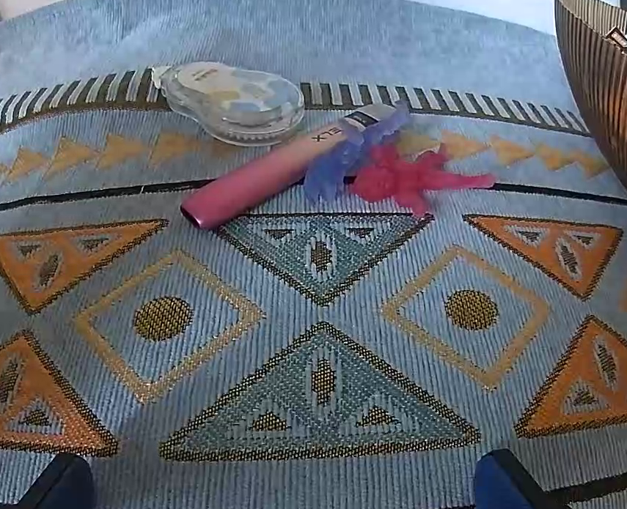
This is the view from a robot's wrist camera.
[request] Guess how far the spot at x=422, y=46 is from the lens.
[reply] The camera is 28.1 centimeters from the spot at x=422, y=46.
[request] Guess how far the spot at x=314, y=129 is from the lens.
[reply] The camera is 20.6 centimeters from the spot at x=314, y=129.
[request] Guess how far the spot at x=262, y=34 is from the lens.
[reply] The camera is 26.3 centimeters from the spot at x=262, y=34.
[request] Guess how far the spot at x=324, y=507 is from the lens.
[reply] The camera is 9.9 centimeters from the spot at x=324, y=507.
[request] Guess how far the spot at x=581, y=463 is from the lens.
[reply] The camera is 10.7 centimeters from the spot at x=581, y=463.
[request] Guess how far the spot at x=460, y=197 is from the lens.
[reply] The camera is 18.0 centimeters from the spot at x=460, y=197.
